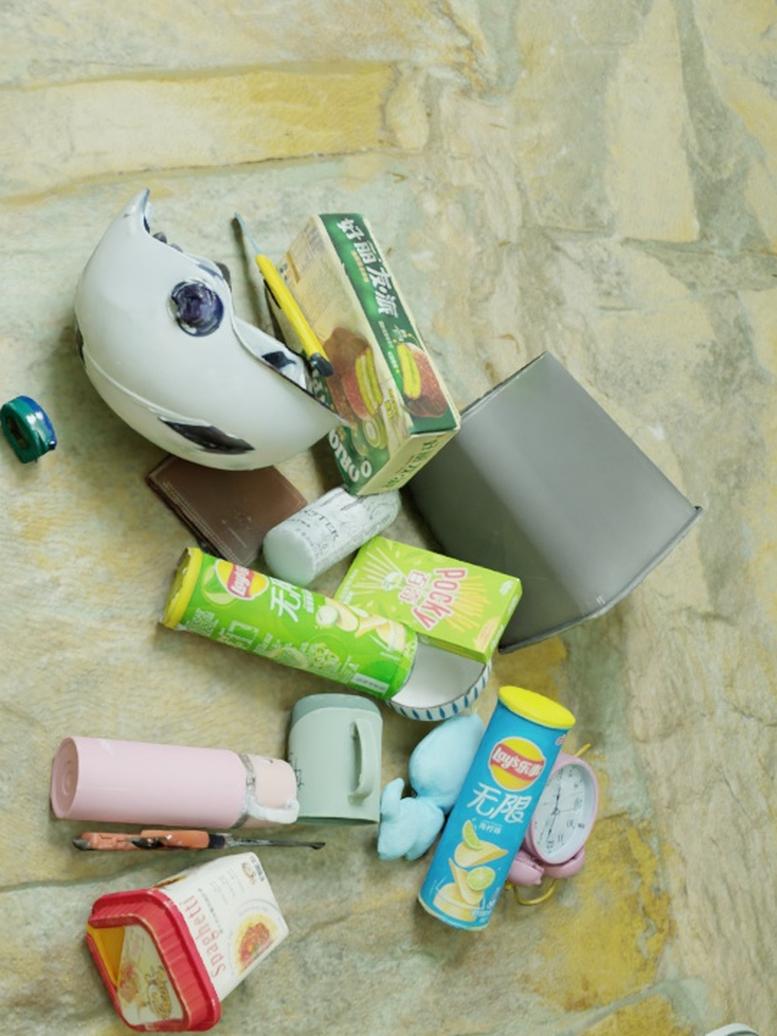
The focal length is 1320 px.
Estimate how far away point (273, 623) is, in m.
1.108
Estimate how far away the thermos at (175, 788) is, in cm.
107.8
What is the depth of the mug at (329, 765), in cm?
114.3
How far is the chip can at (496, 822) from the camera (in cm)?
118.2
